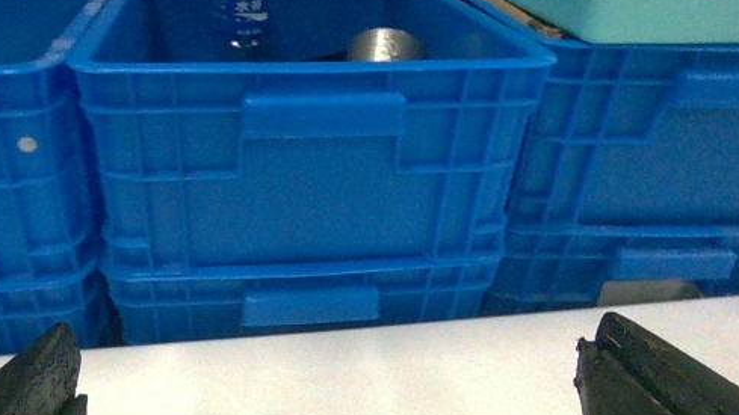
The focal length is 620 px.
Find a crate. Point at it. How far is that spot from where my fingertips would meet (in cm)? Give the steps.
Where the fingertips would meet: pixel (336, 349), depth ≈ 10.0 cm
Crate: pixel (290, 160), depth ≈ 41.4 cm
Ahead = object depth - fingertip depth = 41.4 - 10.0 = 31.4 cm
Right of the fingertips ≈ -0.3 cm
Down from the fingertips ≈ -5.6 cm
Straight-line distance = sqrt(ahead^2 + right^2 + down^2) = sqrt(31.4^2 + (-0.3)^2 + (-5.6)^2) = 31.9 cm
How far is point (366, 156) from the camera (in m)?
0.42
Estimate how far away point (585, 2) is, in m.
0.43
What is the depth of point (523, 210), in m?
0.51
